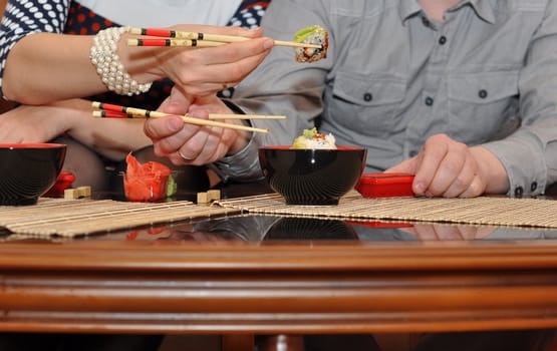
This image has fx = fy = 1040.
How far are the spot at (x=52, y=165) and the black lacquer bowl at (x=312, y=172) from each other, in centimeters? Tell me briefly.

~25.5 centimeters

Is the spot at (x=215, y=73) at a shallower depth than the spot at (x=555, y=129)? (yes/no)

Yes.

Tell me the distance from the camera to the pearl bracelet. Report lengths in centimeters. Tell me briefly.

114.7 centimeters from the camera.

Give me the range from the camera to the black lacquer bowl at (x=312, y=172). Report lengths in centimeters. Tell me briefly.

About 103.4 centimeters from the camera.

Quick one: depth of the spot at (x=52, y=165), in centimeters? Tell me briefly.

About 100.9 centimeters from the camera.

How far would I have to move to get from the spot at (x=215, y=73) to the pearl bracelet at (x=113, y=63) in a straight line, in centimeters? Tell me briefly.

The distance is about 12.8 centimeters.

I'm wondering how far the spot at (x=125, y=125) is from the spot at (x=555, y=129). Report lengths in centimeters. Tell me briefly.

About 56.7 centimeters.

Find the depth of the spot at (x=125, y=125). Report lengths in centimeters. Tell me briefly.

Close to 140.5 centimeters.

